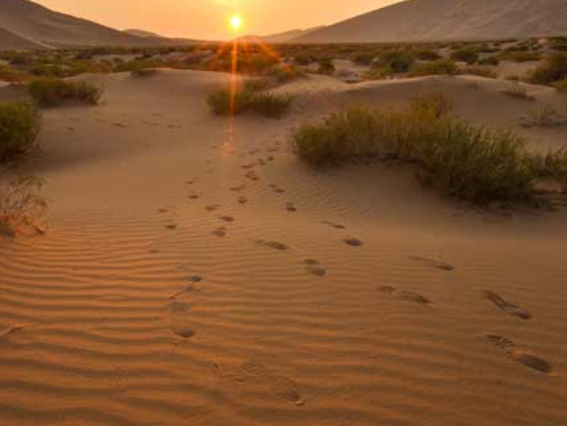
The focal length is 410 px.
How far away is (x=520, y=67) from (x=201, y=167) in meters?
17.5

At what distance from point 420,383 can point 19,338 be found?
2201 millimetres

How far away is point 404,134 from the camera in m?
6.55

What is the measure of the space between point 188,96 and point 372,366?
13.0 m

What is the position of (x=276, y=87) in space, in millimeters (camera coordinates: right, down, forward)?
(-314, -4400, 14331)

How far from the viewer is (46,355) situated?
2074 millimetres

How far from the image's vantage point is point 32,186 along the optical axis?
6.04m

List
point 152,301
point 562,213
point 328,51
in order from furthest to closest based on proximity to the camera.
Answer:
point 328,51 > point 562,213 > point 152,301

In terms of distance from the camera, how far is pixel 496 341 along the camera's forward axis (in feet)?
8.54

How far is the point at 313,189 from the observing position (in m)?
5.98

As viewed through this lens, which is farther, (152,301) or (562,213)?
(562,213)

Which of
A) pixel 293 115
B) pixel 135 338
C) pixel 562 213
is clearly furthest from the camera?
pixel 293 115

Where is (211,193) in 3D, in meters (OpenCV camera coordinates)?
(-1.03, -0.27, 5.70)

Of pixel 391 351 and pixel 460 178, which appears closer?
pixel 391 351

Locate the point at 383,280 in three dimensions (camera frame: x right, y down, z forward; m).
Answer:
(0.75, 0.52, 3.28)

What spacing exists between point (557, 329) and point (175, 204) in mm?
4000

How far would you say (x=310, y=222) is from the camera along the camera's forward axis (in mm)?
4773

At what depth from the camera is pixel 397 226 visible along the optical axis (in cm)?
480

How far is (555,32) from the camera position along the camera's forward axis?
239 ft

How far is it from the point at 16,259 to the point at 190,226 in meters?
1.74

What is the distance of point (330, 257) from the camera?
3681 mm

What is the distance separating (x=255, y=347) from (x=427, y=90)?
36.3 feet
